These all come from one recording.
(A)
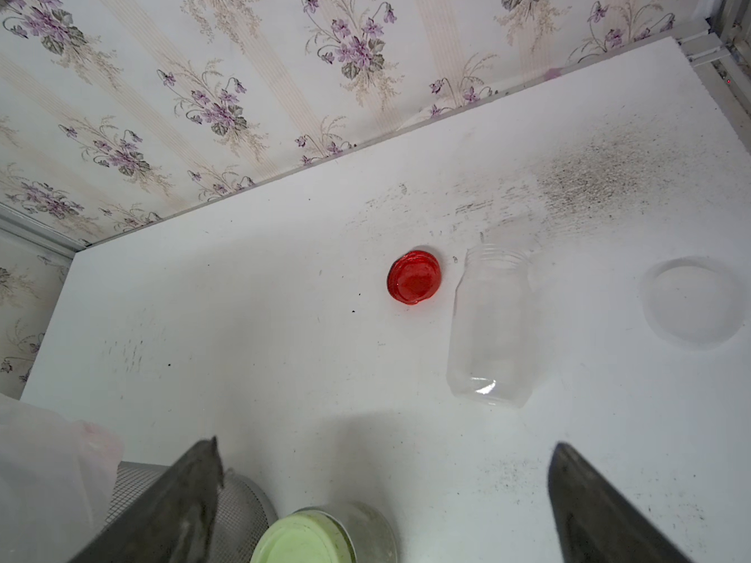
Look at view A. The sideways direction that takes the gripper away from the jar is left.
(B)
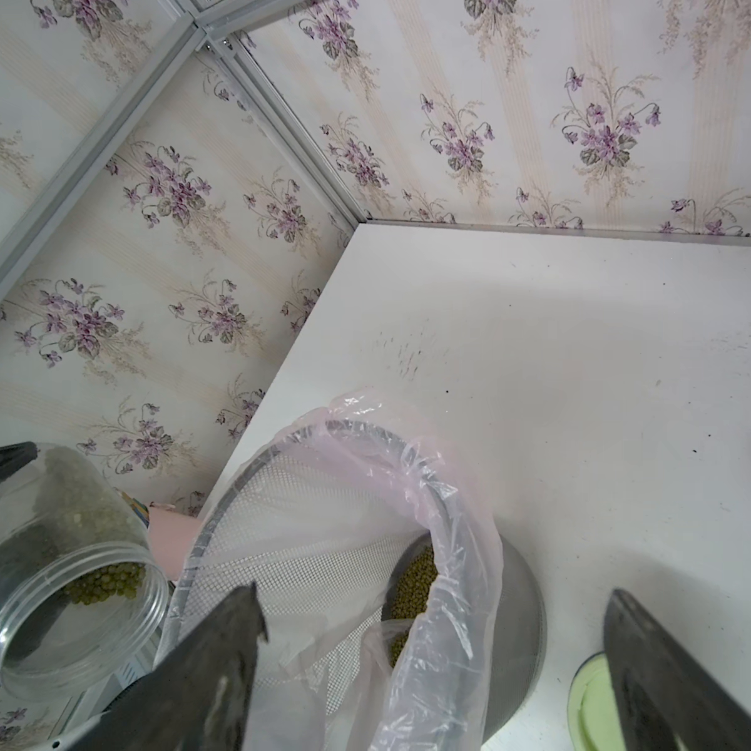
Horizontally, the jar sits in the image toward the left.
